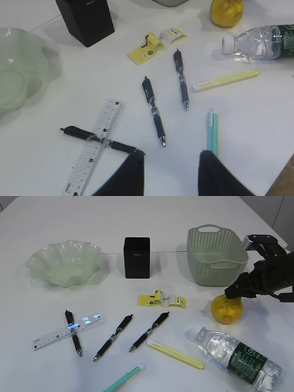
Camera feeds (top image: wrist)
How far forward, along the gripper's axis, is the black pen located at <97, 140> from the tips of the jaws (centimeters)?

Looks like 25.1 centimeters.

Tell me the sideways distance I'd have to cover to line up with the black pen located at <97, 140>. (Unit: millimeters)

Estimate: 111 millimeters to the left.

